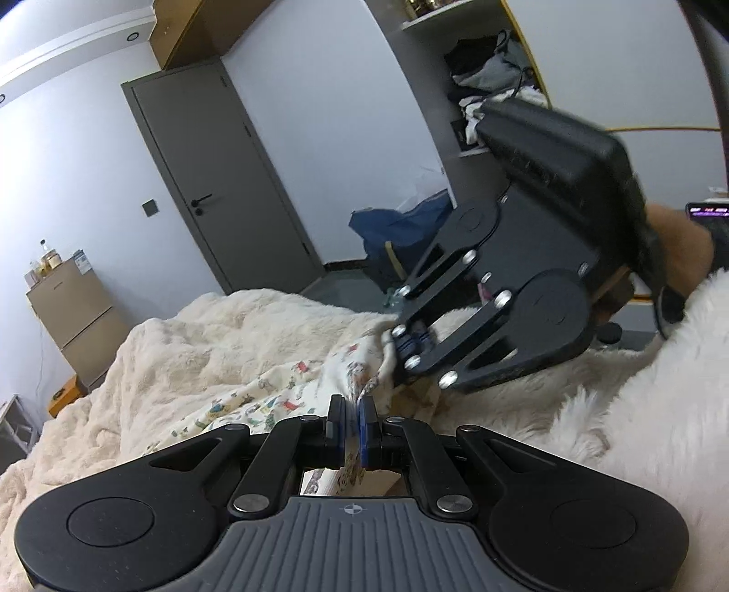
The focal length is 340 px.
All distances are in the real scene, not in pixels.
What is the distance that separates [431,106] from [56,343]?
1881mm

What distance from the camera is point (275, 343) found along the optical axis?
593 millimetres

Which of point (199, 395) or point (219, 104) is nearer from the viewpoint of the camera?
point (199, 395)

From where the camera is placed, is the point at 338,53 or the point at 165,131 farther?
the point at 165,131

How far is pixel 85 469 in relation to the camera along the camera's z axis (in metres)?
0.557

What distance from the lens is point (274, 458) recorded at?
0.077 m

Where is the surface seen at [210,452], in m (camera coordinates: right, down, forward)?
(-0.035, 0.031, 0.076)

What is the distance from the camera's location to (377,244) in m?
1.436

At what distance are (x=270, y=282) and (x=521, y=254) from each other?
230.2cm

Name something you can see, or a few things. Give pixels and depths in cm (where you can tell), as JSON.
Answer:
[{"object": "grey door", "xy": [218, 181], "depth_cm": 201.8}, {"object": "cream fluffy blanket", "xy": [205, 345]}, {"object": "blue bag", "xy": [401, 227], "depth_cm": 136.2}, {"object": "white garment", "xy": [273, 401]}]

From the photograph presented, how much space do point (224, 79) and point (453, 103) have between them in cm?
182.5

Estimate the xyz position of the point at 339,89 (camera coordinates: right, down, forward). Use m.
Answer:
(-0.065, -1.316, 1.567)

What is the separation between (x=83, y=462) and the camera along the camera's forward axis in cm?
58.4

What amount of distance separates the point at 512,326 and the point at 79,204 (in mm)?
2243

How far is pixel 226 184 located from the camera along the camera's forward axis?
2.056 meters

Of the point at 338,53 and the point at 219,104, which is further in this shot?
the point at 219,104

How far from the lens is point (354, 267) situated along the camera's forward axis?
7.926 ft

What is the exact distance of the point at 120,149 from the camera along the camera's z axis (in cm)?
155.6
